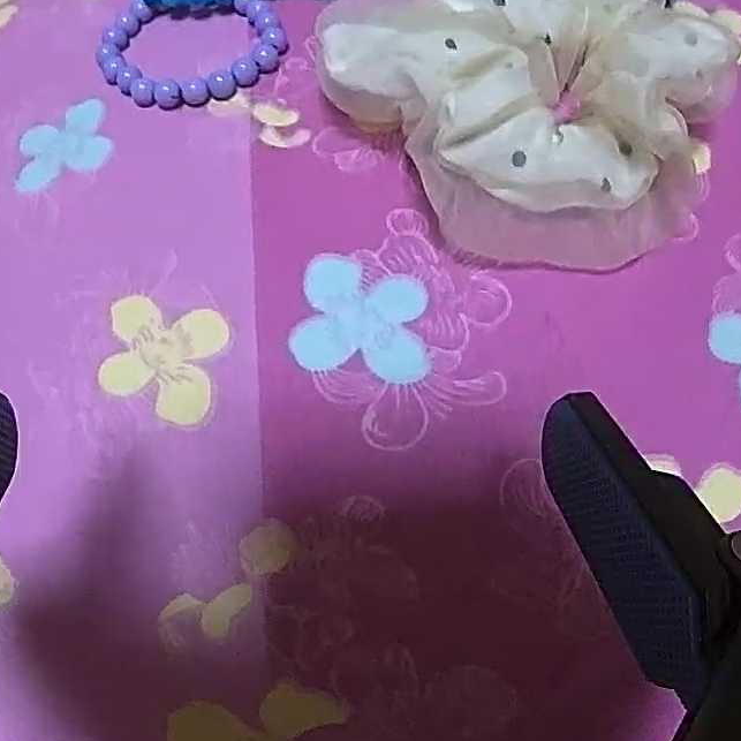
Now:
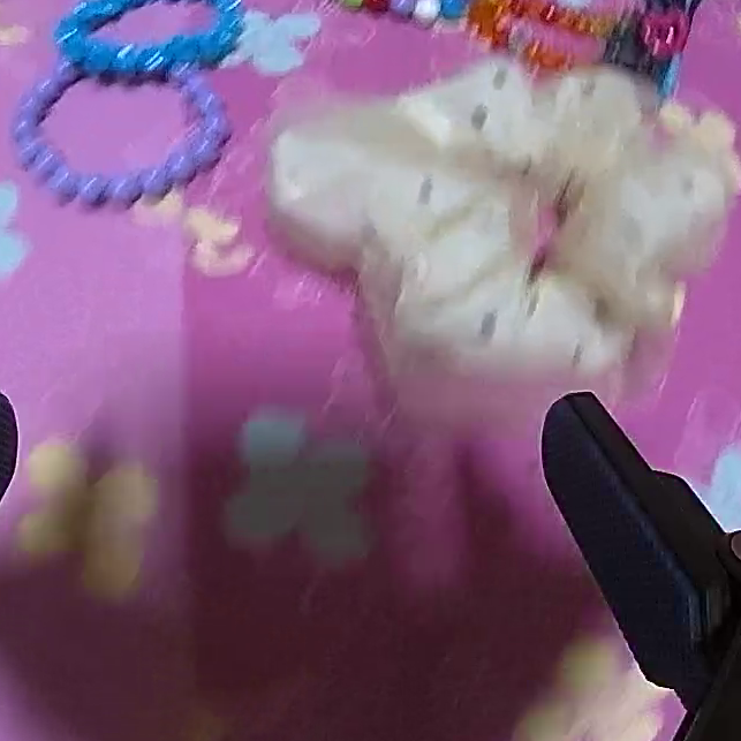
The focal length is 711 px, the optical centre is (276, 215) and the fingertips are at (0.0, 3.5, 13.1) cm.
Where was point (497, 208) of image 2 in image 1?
[517, 62]
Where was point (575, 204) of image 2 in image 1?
[589, 56]
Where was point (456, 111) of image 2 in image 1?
out of view
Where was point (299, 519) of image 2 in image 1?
[361, 341]
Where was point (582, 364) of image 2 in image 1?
[612, 193]
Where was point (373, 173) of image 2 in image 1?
[406, 40]
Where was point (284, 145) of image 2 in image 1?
[330, 35]
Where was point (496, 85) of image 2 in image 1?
out of view
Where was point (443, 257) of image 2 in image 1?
[470, 98]
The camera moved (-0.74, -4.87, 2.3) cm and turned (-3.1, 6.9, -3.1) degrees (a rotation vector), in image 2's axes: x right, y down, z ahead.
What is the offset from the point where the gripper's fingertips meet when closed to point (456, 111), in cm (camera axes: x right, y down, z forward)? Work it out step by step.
Same point in image 1: out of view, so can't triangulate
Estimated depth ≈ 19.0 cm
Right of the camera ≈ 5.0 cm
Down from the camera ≈ -2.9 cm
From the fingertips = (right, down, depth) - fingertips = (5.0, -2.9, 19.0) - (0.0, 3.5, 13.1) = (5.0, -6.4, 5.9) cm
Between the fingers? no
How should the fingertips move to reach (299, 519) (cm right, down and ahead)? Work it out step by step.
Same point in image 1: (361, 341)
Lens distortion: too large to triangulate
Estimated depth ≈ 15.9 cm
Right of the camera ≈ 0.5 cm
Down from the camera ≈ 7.2 cm
From the fingertips = (right, down, depth) - fingertips = (0.5, 7.2, 15.9) - (0.0, 3.5, 13.1) = (0.5, 3.7, 2.8) cm
Between the fingers? no
